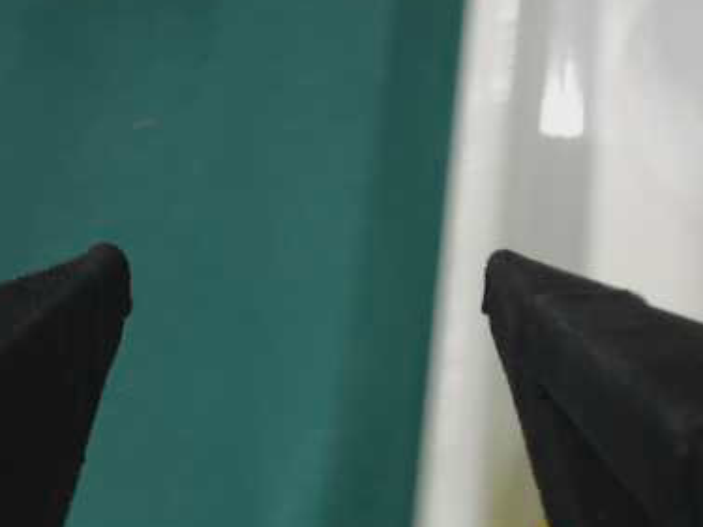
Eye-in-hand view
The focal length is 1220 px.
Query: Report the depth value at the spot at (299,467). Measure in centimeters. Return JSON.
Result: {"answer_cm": 25.2}
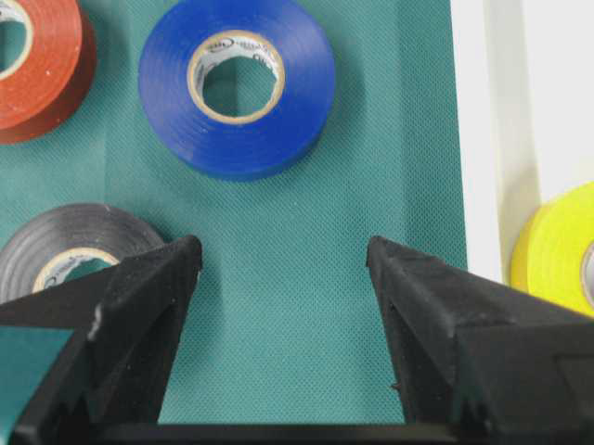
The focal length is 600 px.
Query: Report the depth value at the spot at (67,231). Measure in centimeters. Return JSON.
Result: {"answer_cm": 22.2}
